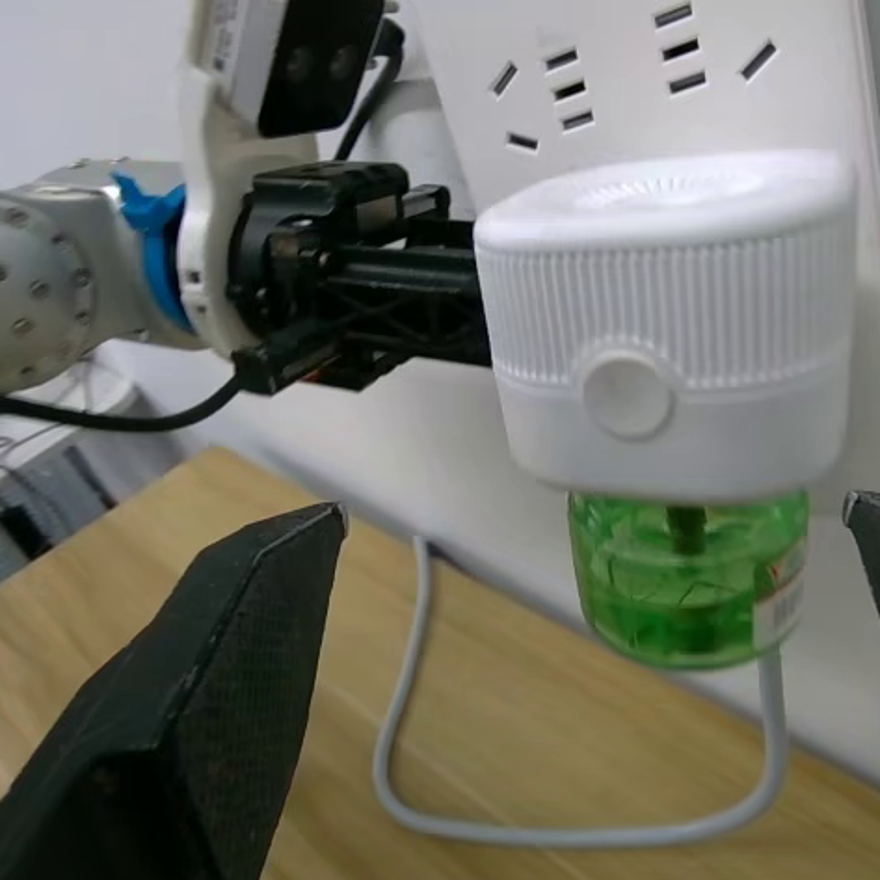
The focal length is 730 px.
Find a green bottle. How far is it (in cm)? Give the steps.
Pixel: (691, 586)
Opposite edges: (578, 583), (801, 579)
Size in the image = √((801 − 578)² + (583 − 579)²) = 223 px
Actual size ≈ 4.5 cm
Distance from the camera = focal length × actual size / size in the image = 730 × 4.5 / 223 = 14.7 cm
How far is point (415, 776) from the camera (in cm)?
35.6
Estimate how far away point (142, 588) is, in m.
0.517
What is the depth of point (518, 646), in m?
0.407
